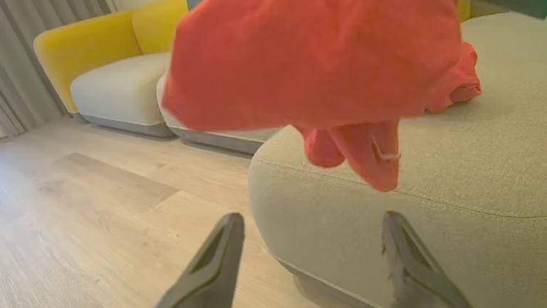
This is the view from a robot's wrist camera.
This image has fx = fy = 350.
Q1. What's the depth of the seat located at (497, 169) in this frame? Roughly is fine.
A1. Its depth is about 38 cm.

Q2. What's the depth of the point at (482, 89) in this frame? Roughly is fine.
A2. Its depth is about 55 cm.

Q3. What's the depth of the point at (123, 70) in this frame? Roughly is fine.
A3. Its depth is about 217 cm.

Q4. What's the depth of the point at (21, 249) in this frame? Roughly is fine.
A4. Its depth is about 133 cm.

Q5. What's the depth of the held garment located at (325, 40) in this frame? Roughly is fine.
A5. Its depth is about 14 cm.

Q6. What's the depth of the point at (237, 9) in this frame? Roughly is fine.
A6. Its depth is about 15 cm.

